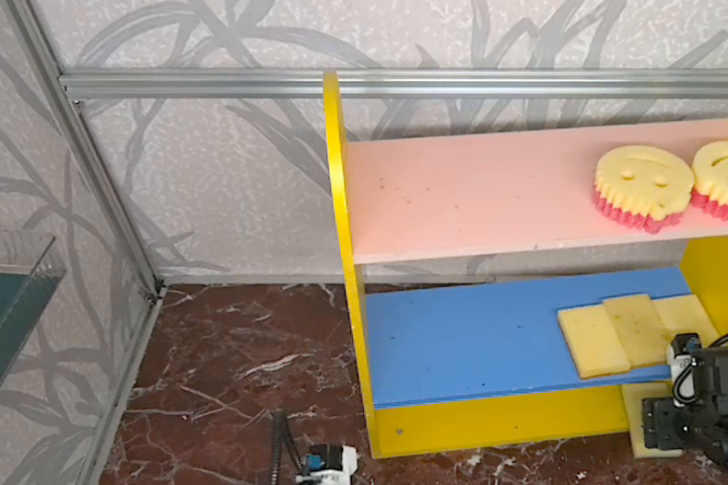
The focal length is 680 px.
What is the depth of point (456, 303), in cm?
100.7
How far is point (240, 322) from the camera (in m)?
1.182
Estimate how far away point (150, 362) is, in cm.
112.6
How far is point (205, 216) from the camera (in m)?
1.171
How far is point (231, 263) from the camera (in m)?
1.259
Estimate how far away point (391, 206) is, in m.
0.739
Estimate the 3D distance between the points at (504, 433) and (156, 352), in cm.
60.1
